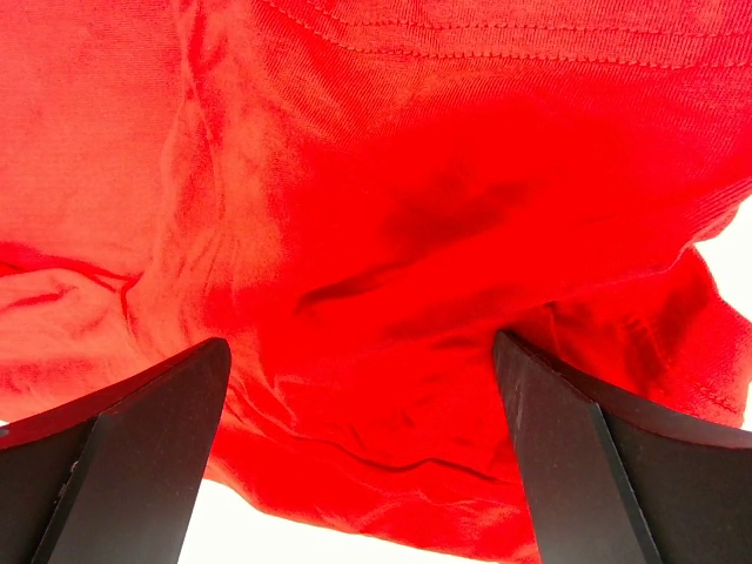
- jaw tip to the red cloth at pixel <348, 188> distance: 50 mm
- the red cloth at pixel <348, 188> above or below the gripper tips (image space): above
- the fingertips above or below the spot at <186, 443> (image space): above
